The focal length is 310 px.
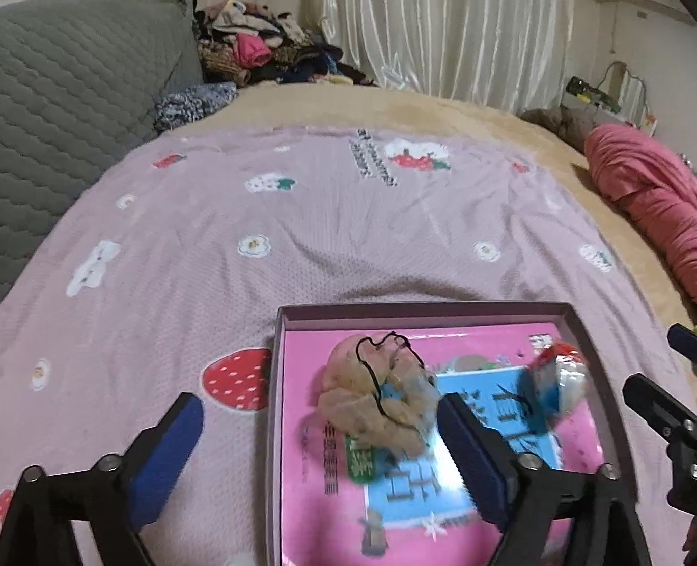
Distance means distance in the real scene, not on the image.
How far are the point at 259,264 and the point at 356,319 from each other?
0.384 feet

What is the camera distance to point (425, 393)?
0.690 ft

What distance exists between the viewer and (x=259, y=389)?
0.743 ft

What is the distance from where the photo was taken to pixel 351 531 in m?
0.157

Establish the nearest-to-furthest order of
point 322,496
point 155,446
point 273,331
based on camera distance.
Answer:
point 155,446 → point 322,496 → point 273,331

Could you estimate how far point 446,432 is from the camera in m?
0.100

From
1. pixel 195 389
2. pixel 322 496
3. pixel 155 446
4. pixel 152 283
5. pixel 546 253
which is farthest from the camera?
pixel 546 253

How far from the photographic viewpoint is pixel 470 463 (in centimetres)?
7.9

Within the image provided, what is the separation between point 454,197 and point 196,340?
395 millimetres

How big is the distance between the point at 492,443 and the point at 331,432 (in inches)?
6.06

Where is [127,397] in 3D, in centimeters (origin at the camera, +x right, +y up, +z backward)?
(-18.0, -9.1, -19.7)

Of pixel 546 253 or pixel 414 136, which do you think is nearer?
pixel 546 253

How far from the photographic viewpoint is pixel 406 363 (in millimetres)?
217

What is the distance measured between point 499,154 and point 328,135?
0.399 metres

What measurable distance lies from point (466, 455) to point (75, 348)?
0.330m

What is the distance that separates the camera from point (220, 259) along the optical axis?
12.30 inches

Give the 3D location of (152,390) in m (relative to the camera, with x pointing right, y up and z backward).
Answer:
(-0.158, -0.085, -0.207)

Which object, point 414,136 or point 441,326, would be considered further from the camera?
point 414,136

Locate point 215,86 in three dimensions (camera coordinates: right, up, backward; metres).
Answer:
(-0.480, 0.762, -0.946)

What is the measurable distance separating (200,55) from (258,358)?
1.512 m

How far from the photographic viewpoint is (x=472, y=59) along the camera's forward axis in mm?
1833

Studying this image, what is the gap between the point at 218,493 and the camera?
164 mm
